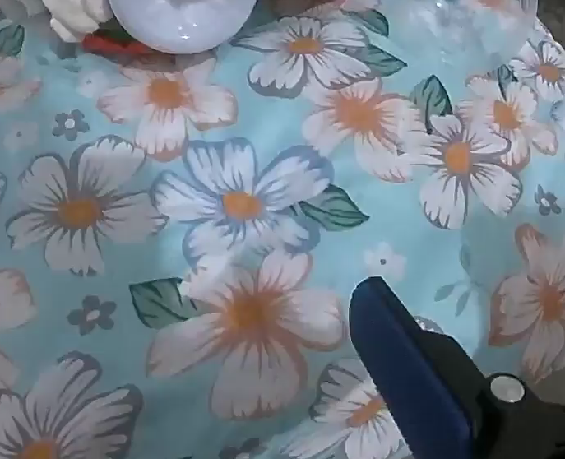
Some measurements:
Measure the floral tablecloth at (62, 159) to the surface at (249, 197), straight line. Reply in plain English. Looks like 8.8 cm.
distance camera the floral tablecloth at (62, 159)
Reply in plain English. Its depth is about 21.5 cm.
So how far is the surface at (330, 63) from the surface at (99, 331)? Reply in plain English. Estimated: 18.1 cm.
